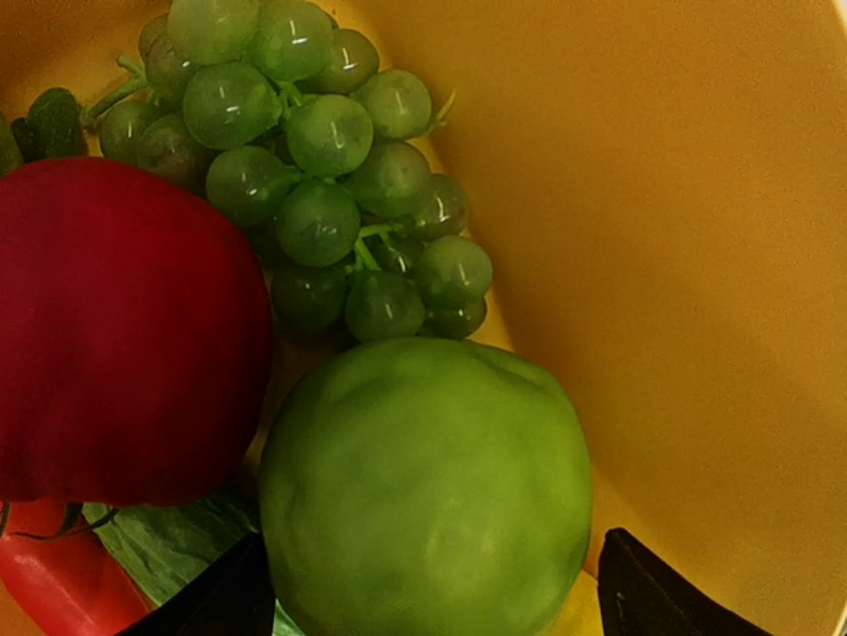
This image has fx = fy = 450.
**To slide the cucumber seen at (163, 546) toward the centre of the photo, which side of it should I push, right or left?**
left

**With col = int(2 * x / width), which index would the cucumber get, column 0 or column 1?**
column 0

